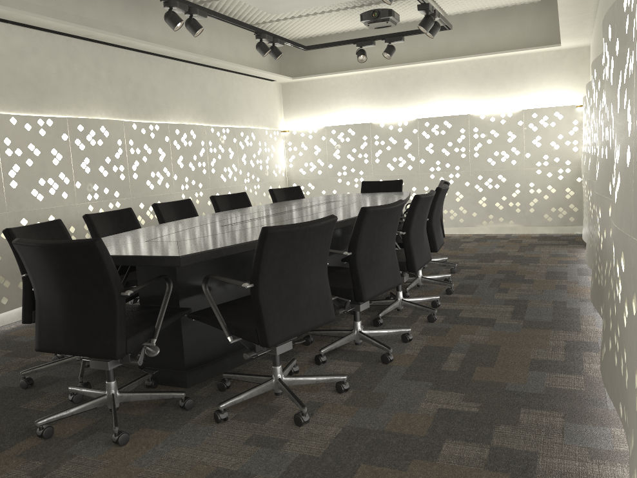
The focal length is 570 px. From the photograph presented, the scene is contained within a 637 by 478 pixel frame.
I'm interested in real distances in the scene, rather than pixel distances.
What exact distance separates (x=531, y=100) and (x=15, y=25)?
5105mm

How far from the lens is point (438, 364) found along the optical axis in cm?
267

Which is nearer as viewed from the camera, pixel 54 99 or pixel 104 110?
pixel 54 99

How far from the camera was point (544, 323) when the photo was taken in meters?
3.20

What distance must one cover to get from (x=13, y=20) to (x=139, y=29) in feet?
4.61

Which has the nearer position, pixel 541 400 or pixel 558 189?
pixel 541 400

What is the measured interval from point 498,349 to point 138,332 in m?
1.71

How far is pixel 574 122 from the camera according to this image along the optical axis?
20.5 ft

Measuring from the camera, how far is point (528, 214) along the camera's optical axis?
645 cm

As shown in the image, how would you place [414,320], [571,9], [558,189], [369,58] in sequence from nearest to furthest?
[414,320] < [571,9] < [558,189] < [369,58]

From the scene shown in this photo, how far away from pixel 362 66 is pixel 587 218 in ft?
11.8

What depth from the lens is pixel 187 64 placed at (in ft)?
18.8

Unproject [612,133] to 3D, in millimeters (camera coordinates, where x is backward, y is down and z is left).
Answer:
(-1995, -367, -1026)

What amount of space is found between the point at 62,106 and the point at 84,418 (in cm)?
282

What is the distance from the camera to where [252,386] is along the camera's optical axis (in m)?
2.54

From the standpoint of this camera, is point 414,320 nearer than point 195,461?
No

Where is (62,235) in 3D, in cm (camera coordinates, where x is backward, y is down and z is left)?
(-294, -2, 131)

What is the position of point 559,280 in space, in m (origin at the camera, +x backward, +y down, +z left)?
(-4.20, 0.31, -1.78)

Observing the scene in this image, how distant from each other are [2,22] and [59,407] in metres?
2.79

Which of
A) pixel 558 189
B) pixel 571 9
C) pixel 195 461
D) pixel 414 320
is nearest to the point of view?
pixel 195 461

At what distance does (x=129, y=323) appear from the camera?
2252 millimetres

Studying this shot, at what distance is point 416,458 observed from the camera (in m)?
1.86

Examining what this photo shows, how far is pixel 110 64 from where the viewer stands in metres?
4.76
